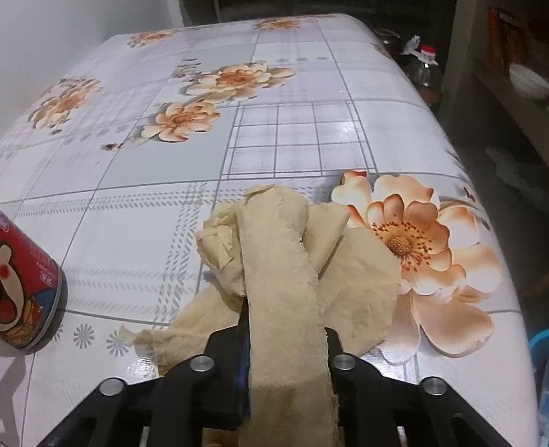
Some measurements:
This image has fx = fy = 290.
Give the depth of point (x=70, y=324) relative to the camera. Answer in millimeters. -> approximately 126 mm
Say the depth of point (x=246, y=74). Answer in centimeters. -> approximately 28.7 cm
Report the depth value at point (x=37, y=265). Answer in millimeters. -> approximately 115 mm
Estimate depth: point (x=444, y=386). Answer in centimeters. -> approximately 6.1 cm
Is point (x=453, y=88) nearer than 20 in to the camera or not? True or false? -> false
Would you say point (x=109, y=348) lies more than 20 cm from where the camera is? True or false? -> false
